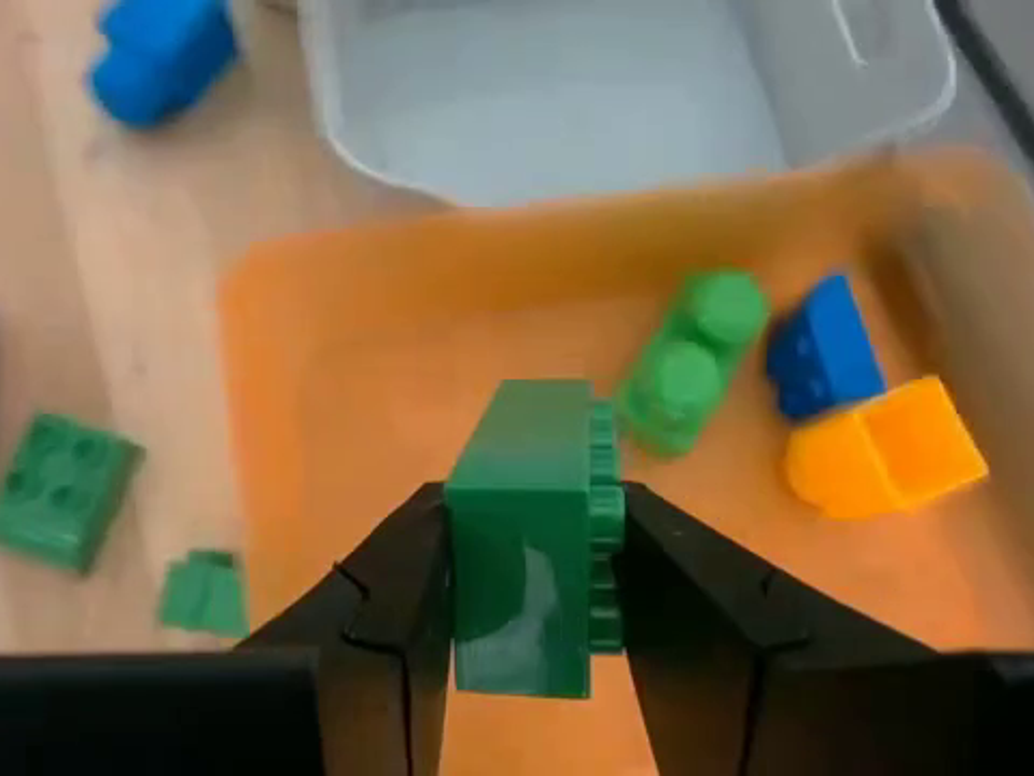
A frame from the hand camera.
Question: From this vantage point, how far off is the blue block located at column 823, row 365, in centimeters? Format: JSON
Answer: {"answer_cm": 23.1}

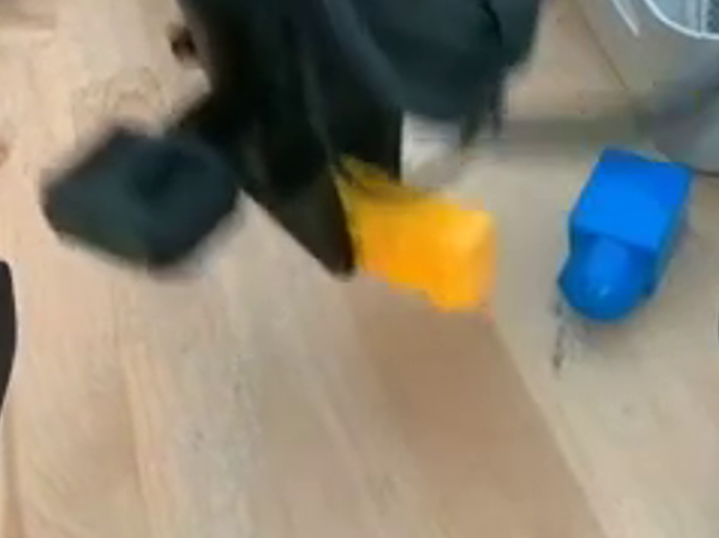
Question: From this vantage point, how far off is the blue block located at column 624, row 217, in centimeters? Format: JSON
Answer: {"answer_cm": 33.7}

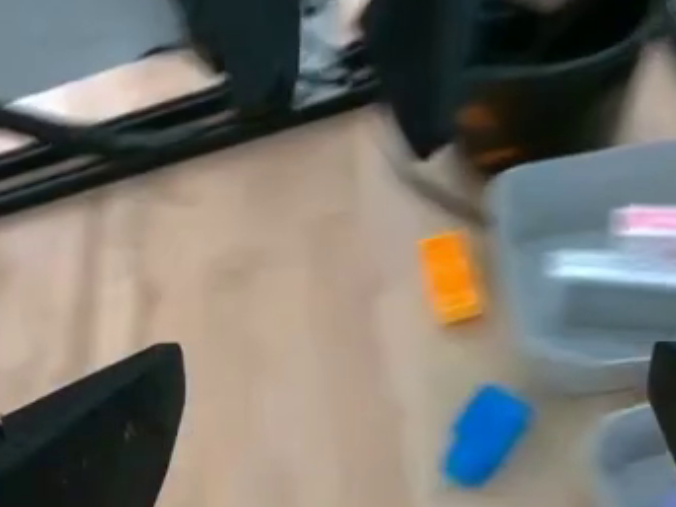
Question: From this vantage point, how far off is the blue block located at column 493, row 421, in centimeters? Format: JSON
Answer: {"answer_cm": 38.2}

